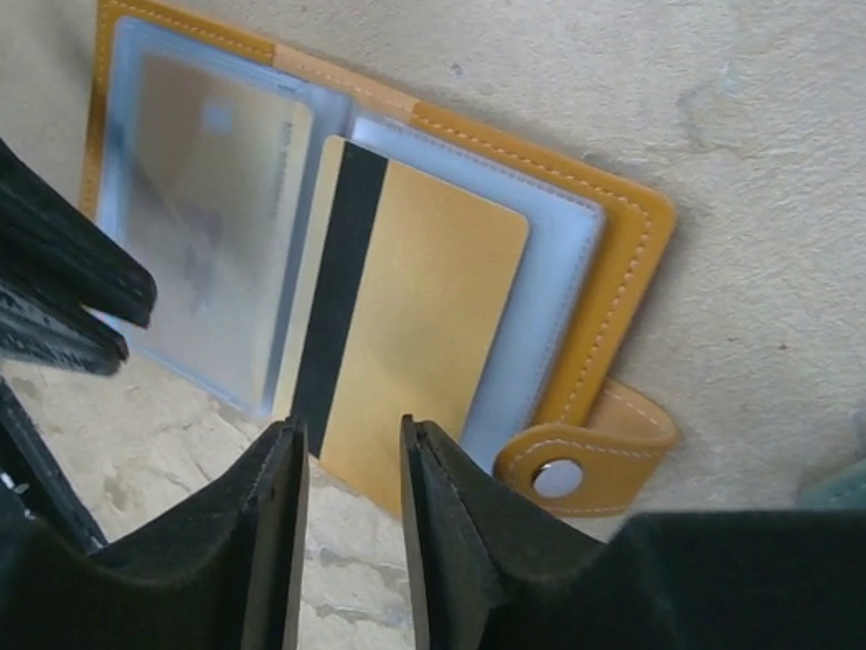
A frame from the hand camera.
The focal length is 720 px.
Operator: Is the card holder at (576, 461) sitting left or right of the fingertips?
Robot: right
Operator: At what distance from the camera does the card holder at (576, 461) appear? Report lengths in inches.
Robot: 5
